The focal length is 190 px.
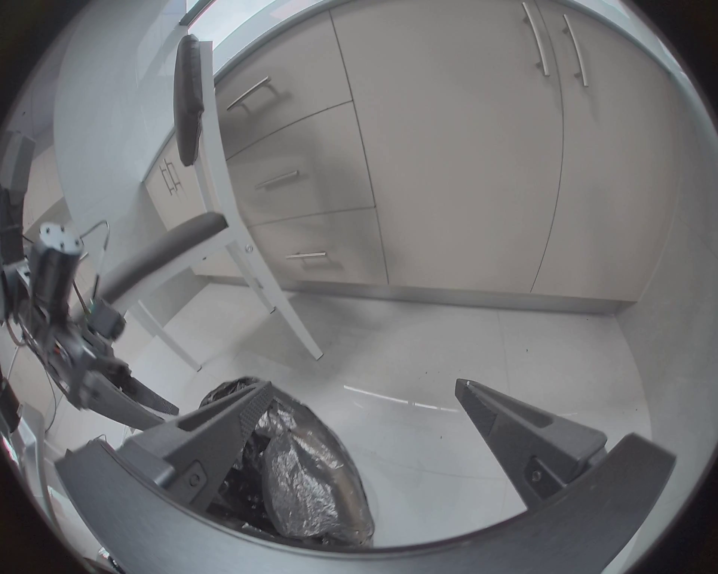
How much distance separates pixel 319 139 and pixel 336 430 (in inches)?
24.63

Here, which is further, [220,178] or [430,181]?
[430,181]

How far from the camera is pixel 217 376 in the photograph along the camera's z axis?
0.531 m

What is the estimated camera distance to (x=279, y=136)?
1.161 feet

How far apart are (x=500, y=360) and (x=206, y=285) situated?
156.5cm

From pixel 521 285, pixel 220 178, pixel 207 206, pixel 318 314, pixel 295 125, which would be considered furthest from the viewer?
pixel 318 314

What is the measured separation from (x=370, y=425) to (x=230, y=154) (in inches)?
30.59

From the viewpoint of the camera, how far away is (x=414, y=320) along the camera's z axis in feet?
1.854

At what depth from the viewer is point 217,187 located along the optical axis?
0.247m

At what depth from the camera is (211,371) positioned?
54.9cm

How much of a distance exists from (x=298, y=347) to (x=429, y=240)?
19.04 inches

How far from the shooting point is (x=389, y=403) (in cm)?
39.3

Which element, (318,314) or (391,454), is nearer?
(391,454)

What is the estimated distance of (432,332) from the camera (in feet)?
1.690

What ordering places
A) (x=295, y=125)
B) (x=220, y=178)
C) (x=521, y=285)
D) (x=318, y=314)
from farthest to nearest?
(x=318, y=314), (x=521, y=285), (x=295, y=125), (x=220, y=178)

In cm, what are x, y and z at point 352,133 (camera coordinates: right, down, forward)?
(-1.2, -29.8, 31.5)

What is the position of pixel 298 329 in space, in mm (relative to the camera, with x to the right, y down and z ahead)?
(-144, 102, 448)

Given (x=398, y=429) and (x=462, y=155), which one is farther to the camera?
(x=398, y=429)

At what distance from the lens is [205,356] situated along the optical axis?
612 mm

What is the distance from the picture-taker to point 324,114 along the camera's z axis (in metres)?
0.301

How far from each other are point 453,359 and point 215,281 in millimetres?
1359

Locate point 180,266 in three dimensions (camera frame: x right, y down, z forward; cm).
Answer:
(-27.3, -3.2, 22.9)

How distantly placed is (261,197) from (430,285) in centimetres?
52.8
